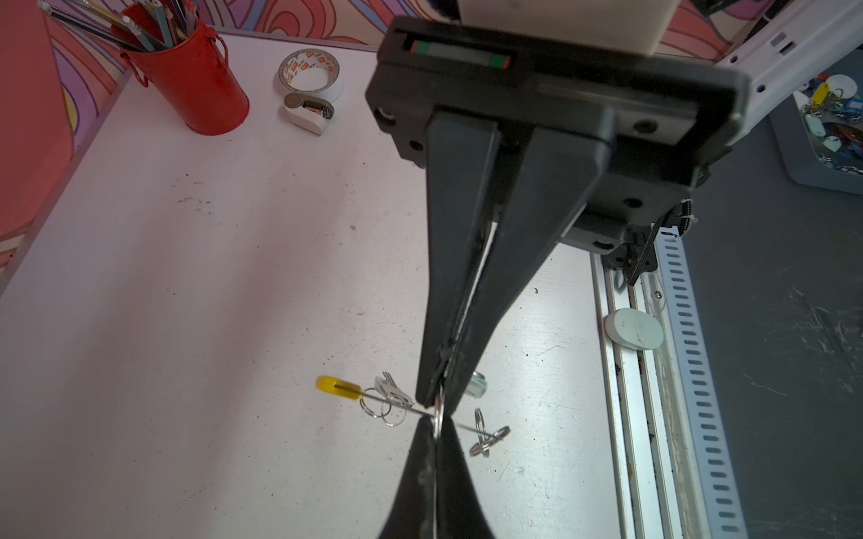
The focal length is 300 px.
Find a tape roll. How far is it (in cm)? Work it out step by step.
Position in the image: (307, 59)
Edge pixels: (281, 64), (337, 78)
Size in pixels = √((337 − 281)² + (78 − 64)²) = 58 px
True size ≈ 8.4 cm
Distance from the camera = focal length × true size / size in pixels = 300 × 8.4 / 58 = 43.4 cm
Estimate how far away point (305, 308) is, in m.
0.361
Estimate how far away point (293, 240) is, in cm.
39.0
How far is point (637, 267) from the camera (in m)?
0.374
